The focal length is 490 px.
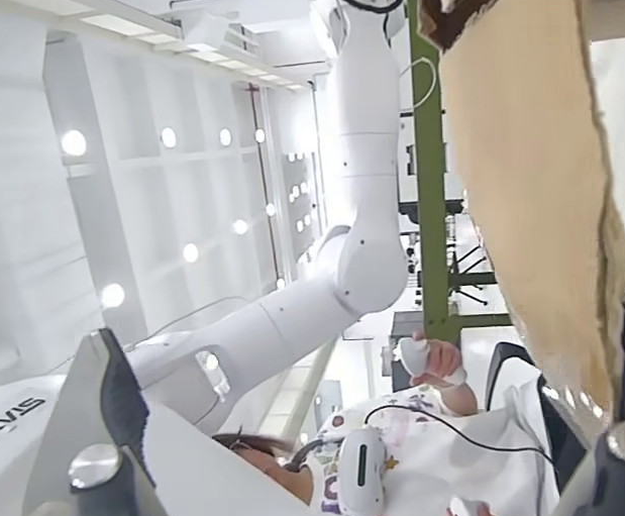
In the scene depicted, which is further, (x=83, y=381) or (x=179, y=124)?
(x=179, y=124)

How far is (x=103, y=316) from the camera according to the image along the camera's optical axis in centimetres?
504.8

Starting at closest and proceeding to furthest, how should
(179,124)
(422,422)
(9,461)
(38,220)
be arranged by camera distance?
(9,461)
(422,422)
(38,220)
(179,124)

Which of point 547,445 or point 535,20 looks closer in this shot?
point 535,20

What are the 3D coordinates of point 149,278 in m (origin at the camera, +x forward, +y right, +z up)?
(5.524, -1.784, -0.211)

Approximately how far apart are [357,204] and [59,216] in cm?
476.7

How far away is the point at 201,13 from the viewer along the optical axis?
5645 millimetres

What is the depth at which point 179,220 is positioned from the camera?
5956 millimetres

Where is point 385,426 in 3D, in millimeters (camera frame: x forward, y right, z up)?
(916, 134, -326)

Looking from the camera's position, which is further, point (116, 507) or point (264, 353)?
point (264, 353)

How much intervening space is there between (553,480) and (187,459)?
622 mm

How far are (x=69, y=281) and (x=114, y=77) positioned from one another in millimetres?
2155

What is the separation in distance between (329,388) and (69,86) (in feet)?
15.046

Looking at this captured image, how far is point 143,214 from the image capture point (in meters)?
5.511

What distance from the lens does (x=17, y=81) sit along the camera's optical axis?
174.10 inches

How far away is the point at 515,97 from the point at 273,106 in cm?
772.3

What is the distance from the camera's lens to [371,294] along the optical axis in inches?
21.44

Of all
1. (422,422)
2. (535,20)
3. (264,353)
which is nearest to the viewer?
(535,20)

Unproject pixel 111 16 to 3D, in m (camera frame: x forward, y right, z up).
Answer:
(4.871, -1.885, 2.263)

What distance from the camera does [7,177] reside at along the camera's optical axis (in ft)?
14.103

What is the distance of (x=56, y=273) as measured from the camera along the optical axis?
15.121 feet

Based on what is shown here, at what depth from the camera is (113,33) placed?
17.364ft

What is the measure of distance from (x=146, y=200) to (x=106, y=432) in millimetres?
5772
